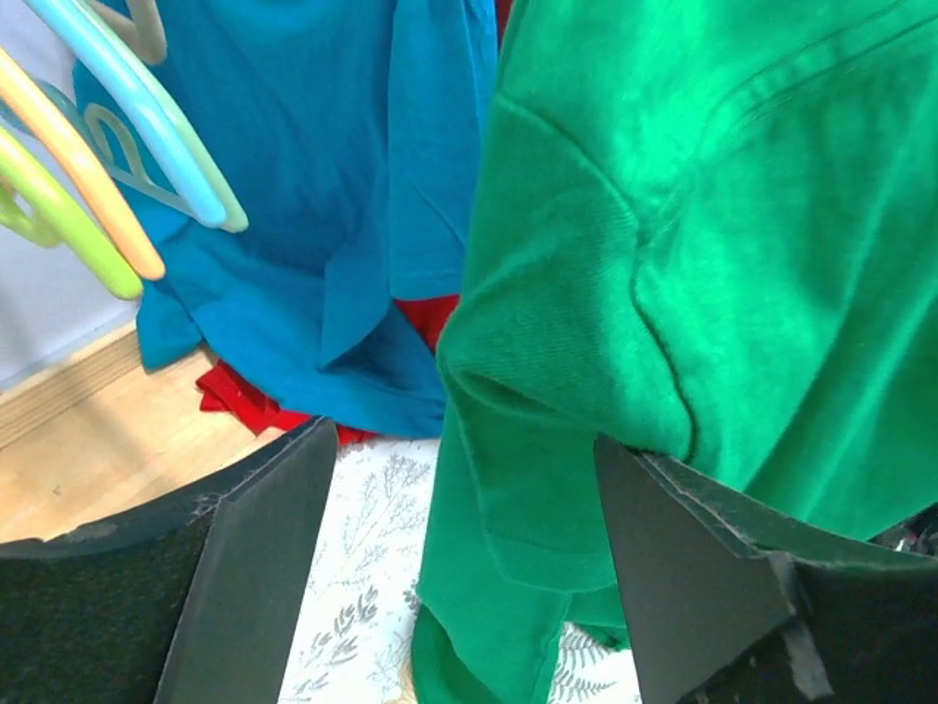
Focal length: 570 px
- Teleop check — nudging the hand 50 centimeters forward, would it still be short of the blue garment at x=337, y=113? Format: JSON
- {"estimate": false}
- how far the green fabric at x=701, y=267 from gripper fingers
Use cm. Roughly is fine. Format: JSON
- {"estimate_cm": 7}
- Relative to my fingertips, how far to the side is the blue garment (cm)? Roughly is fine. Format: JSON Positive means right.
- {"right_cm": -9}
